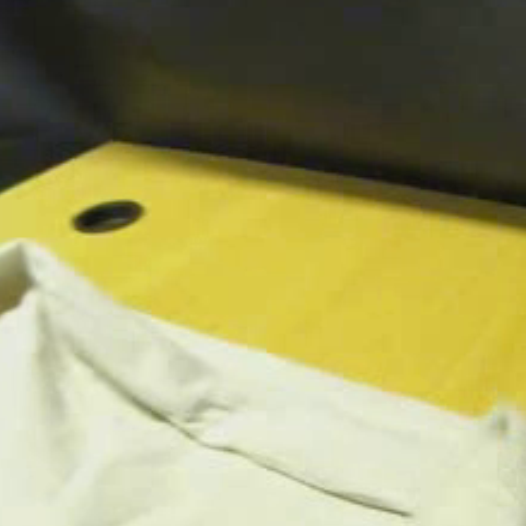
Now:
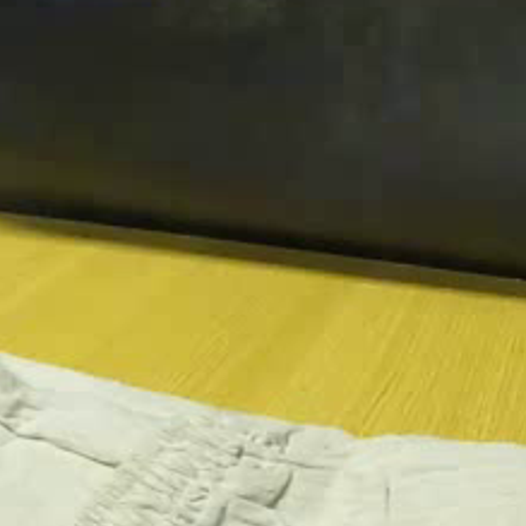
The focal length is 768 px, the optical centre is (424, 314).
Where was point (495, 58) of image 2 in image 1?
out of view
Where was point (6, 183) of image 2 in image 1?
[176, 116]
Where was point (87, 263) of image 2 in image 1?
[276, 214]
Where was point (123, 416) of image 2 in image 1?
[352, 425]
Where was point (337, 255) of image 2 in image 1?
out of view
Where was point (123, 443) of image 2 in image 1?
[356, 465]
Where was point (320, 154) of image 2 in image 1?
out of view
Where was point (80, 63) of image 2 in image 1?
out of view
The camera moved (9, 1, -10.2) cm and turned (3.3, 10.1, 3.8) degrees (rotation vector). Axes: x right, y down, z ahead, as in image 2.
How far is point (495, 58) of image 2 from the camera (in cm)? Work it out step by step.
Match in image 1: out of view, so can't triangulate
Estimated depth ≈ 50.4 cm
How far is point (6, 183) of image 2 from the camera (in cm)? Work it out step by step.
Match in image 1: (176, 116)
Lens distortion: too large to triangulate
Estimated depth ≈ 67.5 cm
